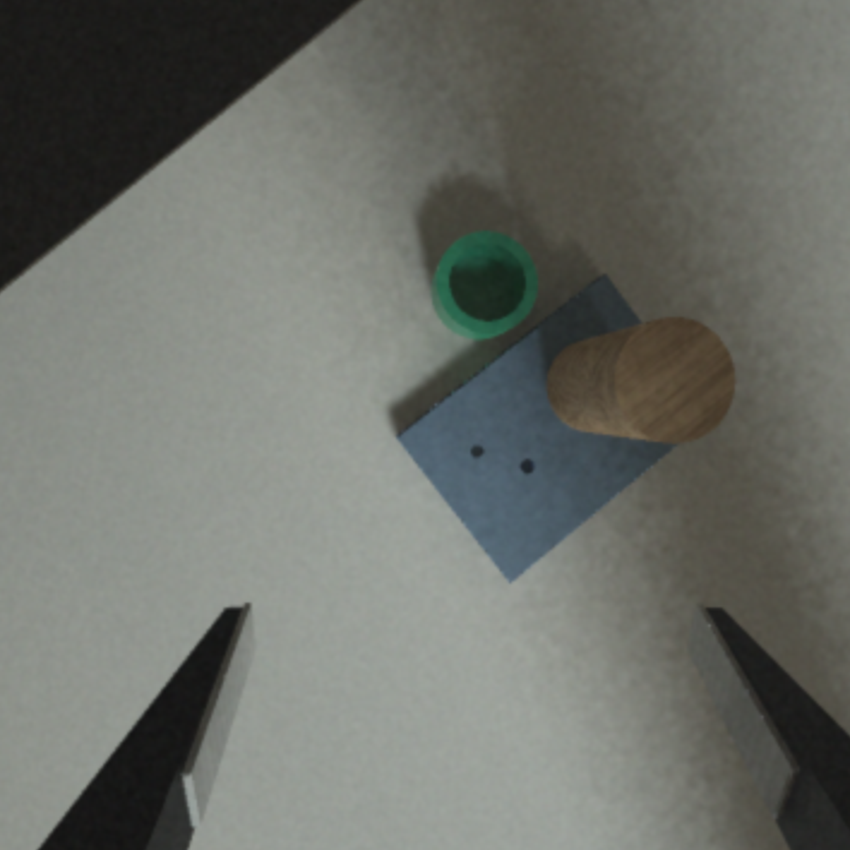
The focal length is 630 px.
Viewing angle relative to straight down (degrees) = 5
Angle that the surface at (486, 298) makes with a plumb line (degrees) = 90
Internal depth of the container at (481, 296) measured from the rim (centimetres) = 1.6
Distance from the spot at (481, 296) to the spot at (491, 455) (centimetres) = 5.4
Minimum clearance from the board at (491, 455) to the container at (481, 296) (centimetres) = 0.5
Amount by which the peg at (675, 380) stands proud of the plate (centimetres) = 6.0
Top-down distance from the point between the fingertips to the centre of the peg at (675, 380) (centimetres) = 7.0
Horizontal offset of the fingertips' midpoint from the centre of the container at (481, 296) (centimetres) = 7.4
